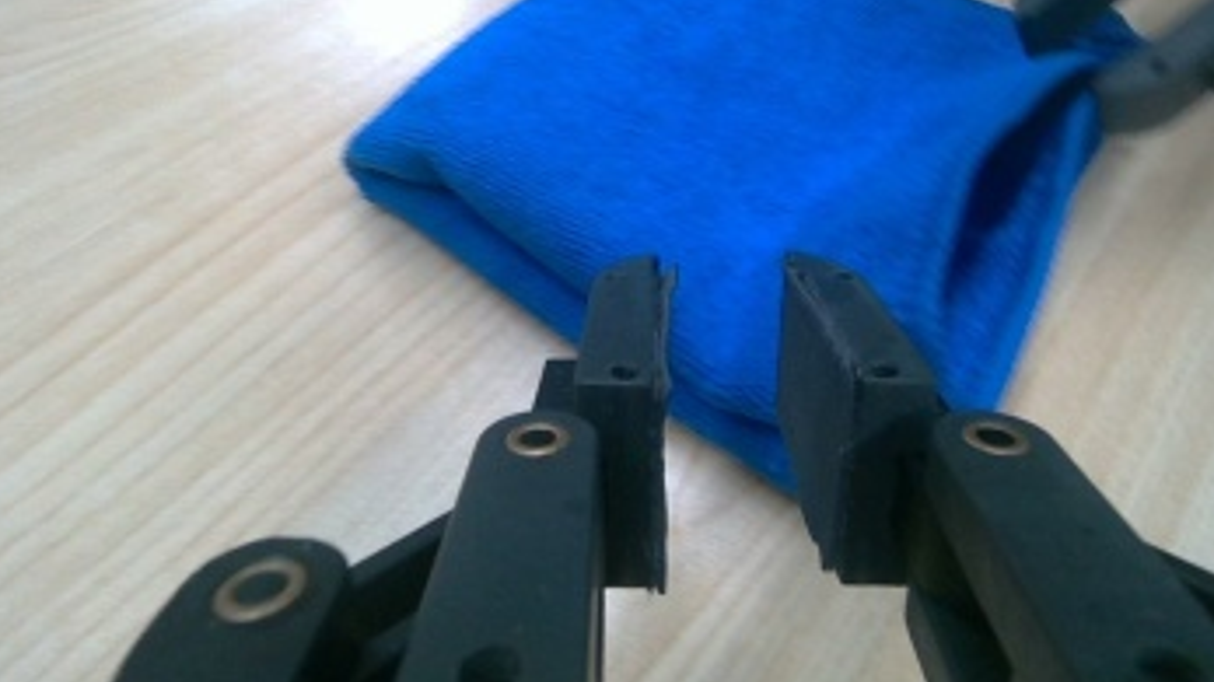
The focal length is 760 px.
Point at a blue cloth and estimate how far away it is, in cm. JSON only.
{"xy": [743, 99], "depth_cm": 18.7}
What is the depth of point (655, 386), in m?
0.08
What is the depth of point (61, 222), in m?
0.18
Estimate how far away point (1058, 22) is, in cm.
18.1
